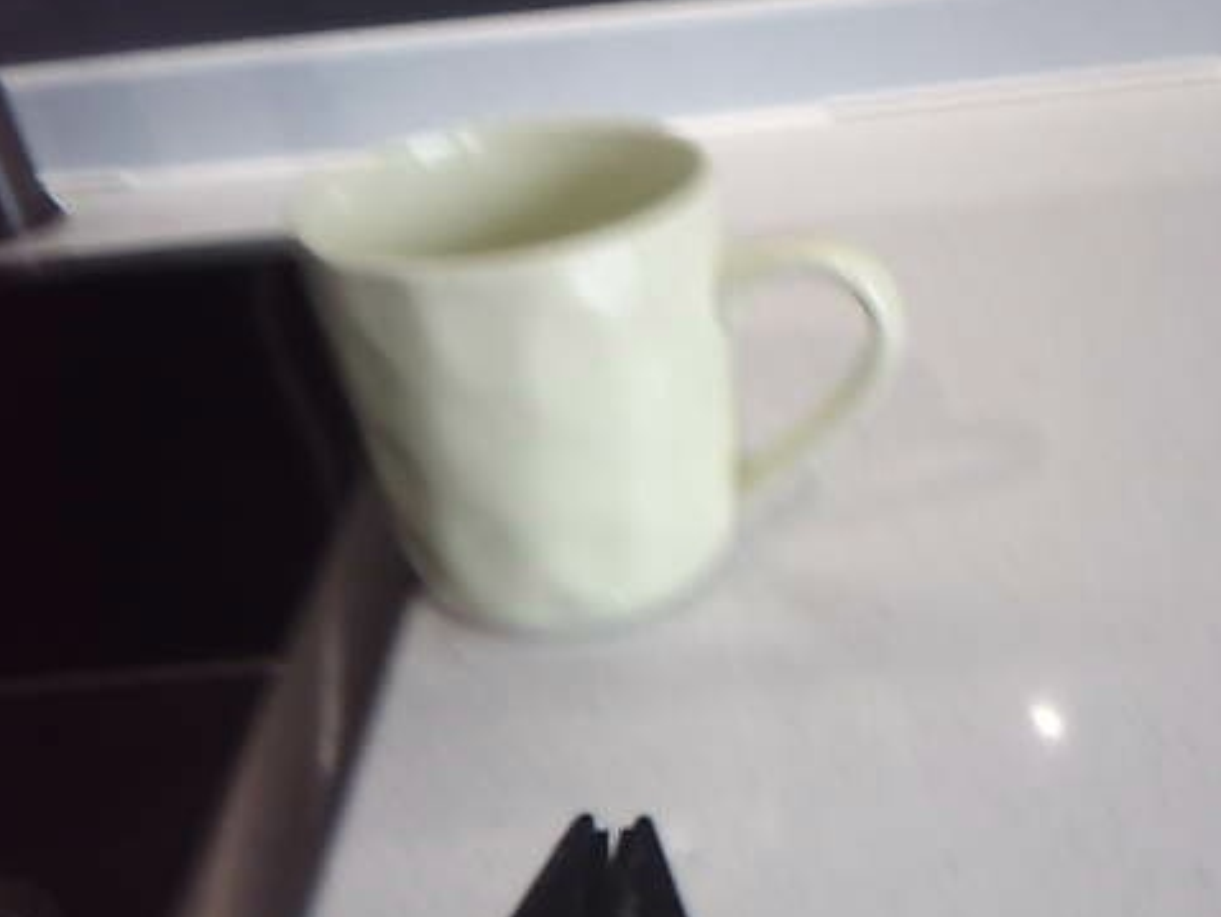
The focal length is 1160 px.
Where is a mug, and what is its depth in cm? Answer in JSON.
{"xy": [522, 284], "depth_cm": 21.4}
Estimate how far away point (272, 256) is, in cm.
46.8
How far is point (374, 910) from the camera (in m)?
0.205
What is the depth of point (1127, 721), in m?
0.227
